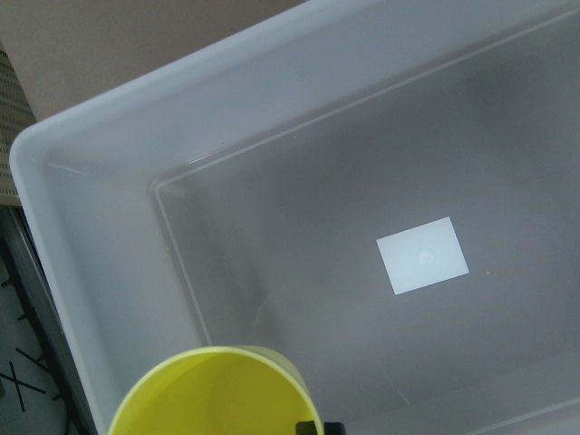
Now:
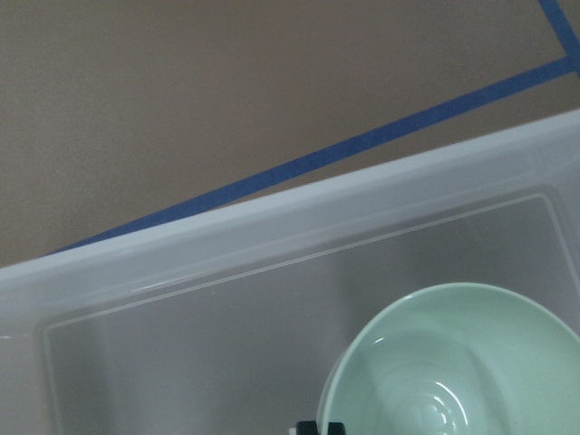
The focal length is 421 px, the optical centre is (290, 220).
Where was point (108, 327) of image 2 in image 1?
[209, 178]
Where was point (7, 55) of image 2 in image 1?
out of view
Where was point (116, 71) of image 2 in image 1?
out of view
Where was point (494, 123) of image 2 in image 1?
out of view
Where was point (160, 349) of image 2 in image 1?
[257, 190]
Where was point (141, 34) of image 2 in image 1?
out of view
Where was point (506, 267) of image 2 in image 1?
[560, 78]
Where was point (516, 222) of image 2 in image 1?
[567, 36]
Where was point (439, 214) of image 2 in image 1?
[495, 38]
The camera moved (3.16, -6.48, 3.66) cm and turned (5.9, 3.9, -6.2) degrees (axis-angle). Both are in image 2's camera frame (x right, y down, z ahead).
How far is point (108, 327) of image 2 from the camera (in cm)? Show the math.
Same point in image 1: (209, 178)
Lens distortion: small
With the camera's turn undone = (209, 178) rotated by (-5.9, -3.9, 6.2) degrees = (182, 211)
Parallax in y = 211 − 327 = -116 px
Pixels from centre = 211 − 220 = -9 px
Depth = (focal length × move down − pixels from centre × move ahead) / parallax = (421 × (-6.48) − (-9) × 3.66) / (-116) = (-2728.08 − (-32.94)) / (-116) = -2695.14 / (-116) = 23.2 cm
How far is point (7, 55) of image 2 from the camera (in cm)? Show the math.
Same point in image 1: out of view, so can't triangulate
Depth ≈ 26.4 cm
